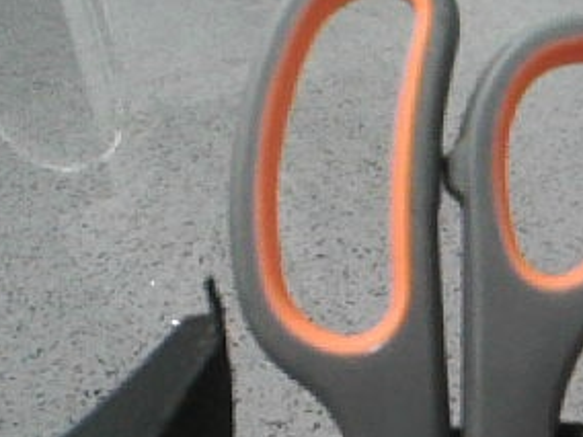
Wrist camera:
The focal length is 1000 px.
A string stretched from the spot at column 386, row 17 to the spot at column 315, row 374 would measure 59.7 cm.
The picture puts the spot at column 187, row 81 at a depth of 63.6 cm.
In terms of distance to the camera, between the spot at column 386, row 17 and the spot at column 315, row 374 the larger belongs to the spot at column 386, row 17.
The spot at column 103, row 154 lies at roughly 55.3 cm from the camera.
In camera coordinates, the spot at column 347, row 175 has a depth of 47.4 cm.
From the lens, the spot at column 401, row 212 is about 10.6 cm away.
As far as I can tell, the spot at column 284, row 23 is 11.2 cm from the camera.
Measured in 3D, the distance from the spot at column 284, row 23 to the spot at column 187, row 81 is 53.1 cm.
